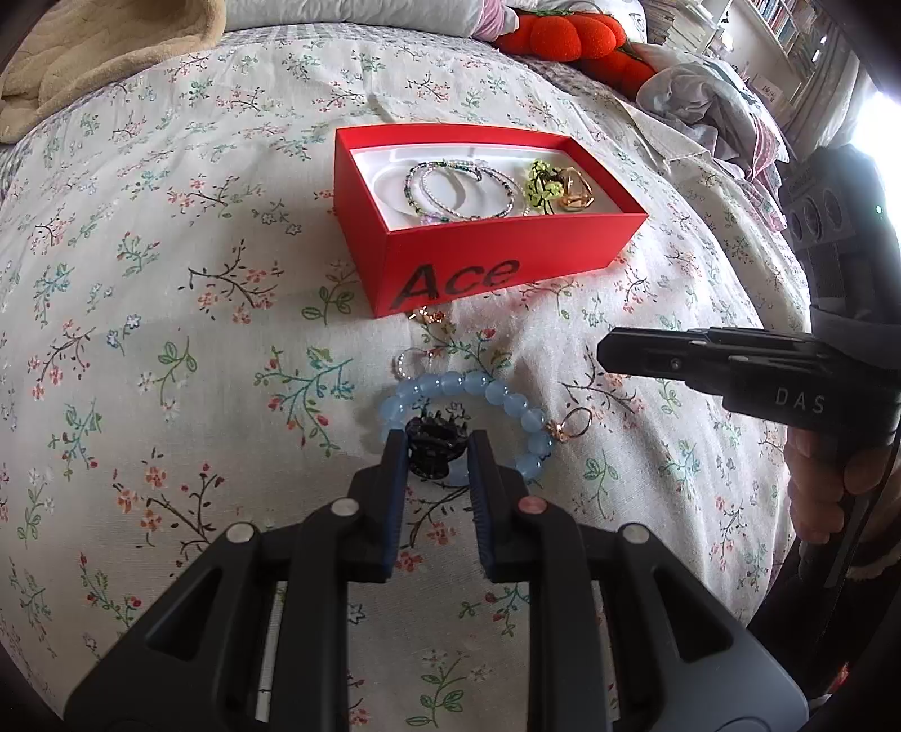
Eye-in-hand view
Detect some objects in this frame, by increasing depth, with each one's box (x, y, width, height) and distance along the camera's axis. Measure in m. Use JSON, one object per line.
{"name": "red box", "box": [334, 123, 314, 194], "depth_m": 0.143}
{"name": "blue bead bracelet", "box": [378, 371, 185, 115], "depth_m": 0.152}
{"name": "green flower hair clip", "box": [525, 160, 39, 55], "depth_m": 0.182}
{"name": "colorful beaded bracelet", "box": [404, 161, 112, 62], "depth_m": 0.187}
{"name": "gold ring", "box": [558, 167, 37, 45], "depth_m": 0.187}

